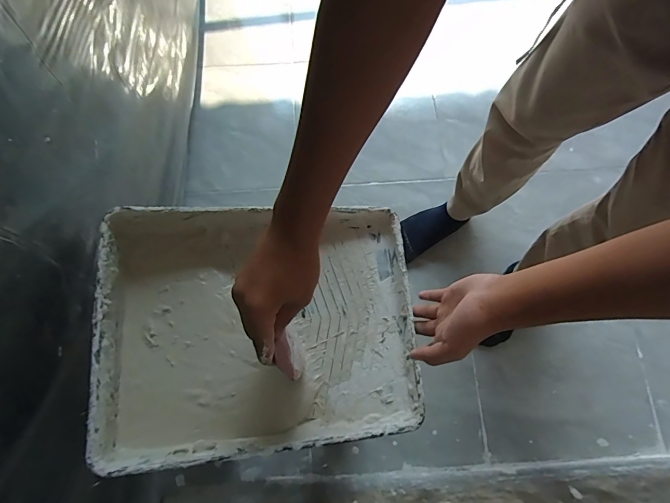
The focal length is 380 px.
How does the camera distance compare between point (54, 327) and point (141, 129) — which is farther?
point (141, 129)

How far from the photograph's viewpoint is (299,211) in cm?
33.6

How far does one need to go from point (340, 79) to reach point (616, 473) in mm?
932

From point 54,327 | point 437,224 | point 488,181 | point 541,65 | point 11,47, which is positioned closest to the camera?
point 11,47

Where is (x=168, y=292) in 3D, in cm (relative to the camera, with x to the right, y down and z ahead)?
(-20.4, 5.1, 46.1)

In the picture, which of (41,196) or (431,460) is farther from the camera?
(431,460)

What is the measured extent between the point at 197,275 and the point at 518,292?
1.189ft

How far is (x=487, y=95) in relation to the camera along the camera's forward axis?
1136 millimetres

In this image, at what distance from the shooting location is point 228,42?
1.10m

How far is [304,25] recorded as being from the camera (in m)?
1.11

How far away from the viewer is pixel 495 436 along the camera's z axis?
2.798ft

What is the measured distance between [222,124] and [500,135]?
0.71 metres

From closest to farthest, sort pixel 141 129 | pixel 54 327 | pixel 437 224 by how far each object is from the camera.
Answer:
pixel 54 327 → pixel 141 129 → pixel 437 224

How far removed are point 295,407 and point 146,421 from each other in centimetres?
16.6

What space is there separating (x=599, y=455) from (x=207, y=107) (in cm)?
128.6

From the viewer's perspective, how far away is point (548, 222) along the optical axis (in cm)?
96.0

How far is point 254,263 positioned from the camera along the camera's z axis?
1.110 ft

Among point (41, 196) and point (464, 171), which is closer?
point (41, 196)

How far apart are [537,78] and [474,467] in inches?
30.74

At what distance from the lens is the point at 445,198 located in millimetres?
976

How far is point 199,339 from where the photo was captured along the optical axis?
17.72 inches

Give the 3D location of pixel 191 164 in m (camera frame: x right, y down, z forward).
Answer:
(-0.372, -0.226, 0.981)

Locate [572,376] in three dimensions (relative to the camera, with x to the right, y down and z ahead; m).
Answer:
(0.553, 0.291, 0.878)
